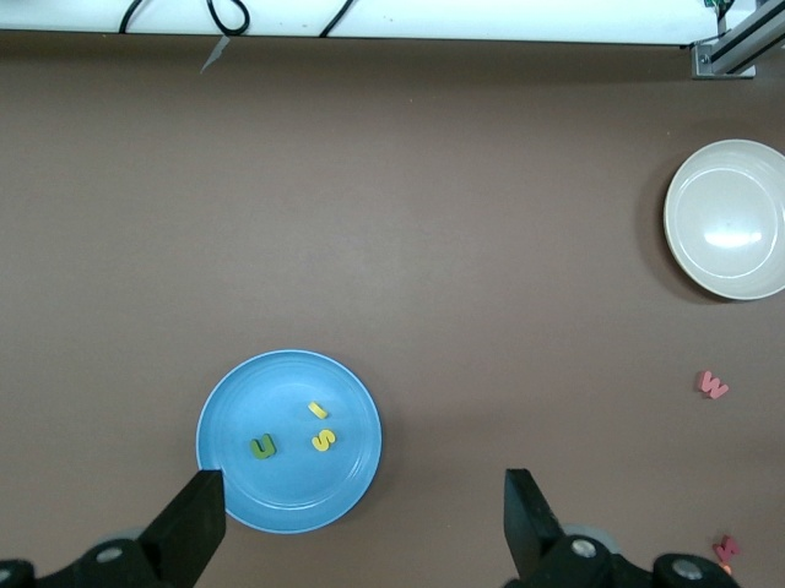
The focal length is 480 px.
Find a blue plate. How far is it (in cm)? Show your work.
Pixel: (298, 489)
Edge pixels: (242, 364), (339, 518)
Apparent span = √((339 − 242)² + (518 − 364)²) = 182 px
True span ≈ 19.8 cm
Depth = focal length × true span ÷ apparent span = 480 × 19.8 ÷ 182 = 52.2 cm
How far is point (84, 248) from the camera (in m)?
0.53
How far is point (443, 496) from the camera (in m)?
0.55
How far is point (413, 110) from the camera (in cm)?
57.2
